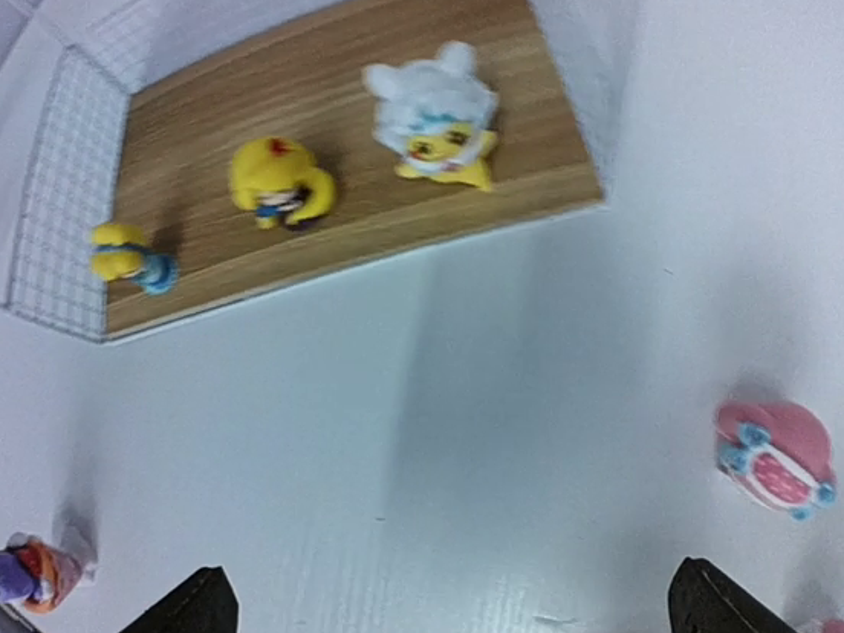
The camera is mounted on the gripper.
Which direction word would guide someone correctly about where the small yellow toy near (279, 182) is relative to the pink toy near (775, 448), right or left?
Left.
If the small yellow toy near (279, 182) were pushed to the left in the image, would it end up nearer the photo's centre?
No.
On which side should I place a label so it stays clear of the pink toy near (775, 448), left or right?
Left.
